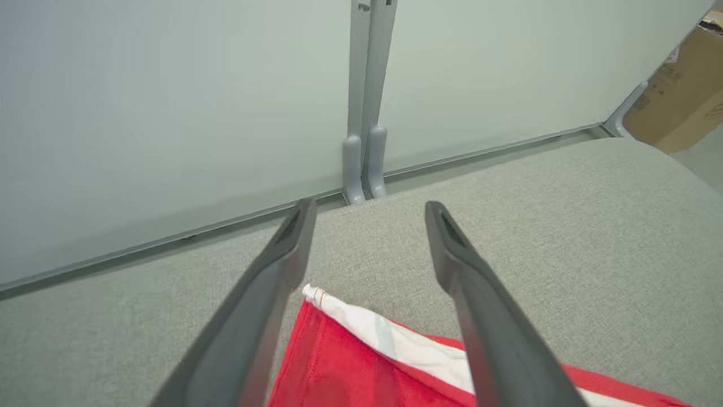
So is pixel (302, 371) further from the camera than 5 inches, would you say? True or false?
true

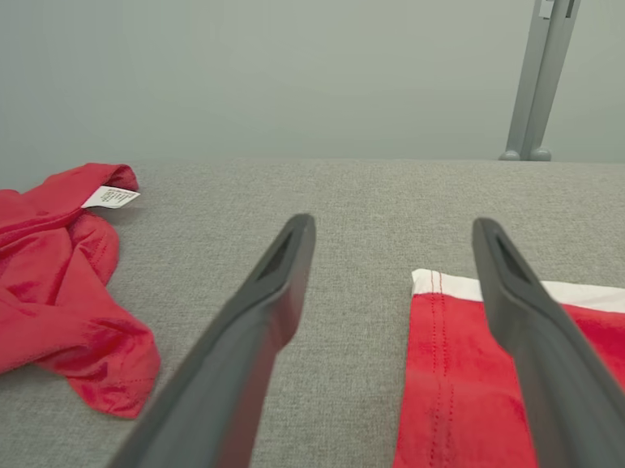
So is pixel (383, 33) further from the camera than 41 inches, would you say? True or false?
false

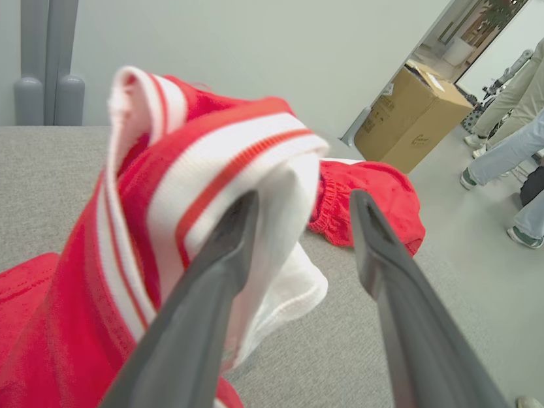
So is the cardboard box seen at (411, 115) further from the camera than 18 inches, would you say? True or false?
true

